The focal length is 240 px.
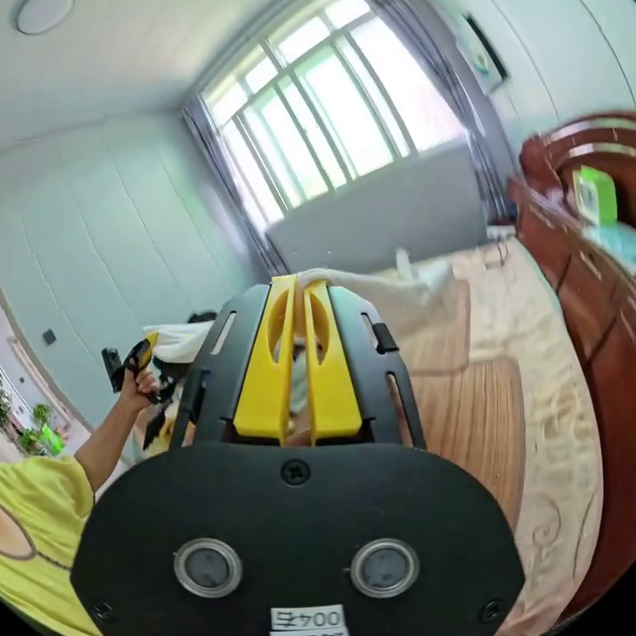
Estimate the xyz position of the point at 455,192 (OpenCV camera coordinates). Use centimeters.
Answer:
(114.3, -97.8, 165.1)

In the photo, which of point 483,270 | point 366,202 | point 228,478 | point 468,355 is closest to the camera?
point 228,478

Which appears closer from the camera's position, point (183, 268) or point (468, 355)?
point (468, 355)

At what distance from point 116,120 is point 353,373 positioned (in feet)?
10.877

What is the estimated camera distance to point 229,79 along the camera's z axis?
169.9 centimetres

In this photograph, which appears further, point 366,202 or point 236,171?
point 236,171

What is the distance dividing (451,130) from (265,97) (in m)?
1.861

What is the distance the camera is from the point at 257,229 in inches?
107.46

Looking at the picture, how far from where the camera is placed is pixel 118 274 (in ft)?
5.767

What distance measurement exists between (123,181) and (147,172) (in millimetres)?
305

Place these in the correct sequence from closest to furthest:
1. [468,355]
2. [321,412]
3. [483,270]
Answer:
[321,412] < [468,355] < [483,270]

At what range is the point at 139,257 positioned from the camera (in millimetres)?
1911

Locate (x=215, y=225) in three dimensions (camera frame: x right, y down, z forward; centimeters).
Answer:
(-120.1, -106.5, 254.8)

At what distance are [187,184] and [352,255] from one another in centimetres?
204.1

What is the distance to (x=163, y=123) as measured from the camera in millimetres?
1890

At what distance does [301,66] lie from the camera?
58.86 inches

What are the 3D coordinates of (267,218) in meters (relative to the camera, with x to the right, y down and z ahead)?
(-0.600, -1.194, 2.737)

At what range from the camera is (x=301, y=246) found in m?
2.652

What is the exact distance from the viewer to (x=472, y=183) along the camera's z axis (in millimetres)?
1542

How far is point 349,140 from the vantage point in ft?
5.999

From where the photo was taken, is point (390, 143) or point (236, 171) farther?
point (236, 171)

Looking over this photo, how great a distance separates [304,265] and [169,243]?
150.6 centimetres

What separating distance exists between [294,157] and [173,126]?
1620 mm
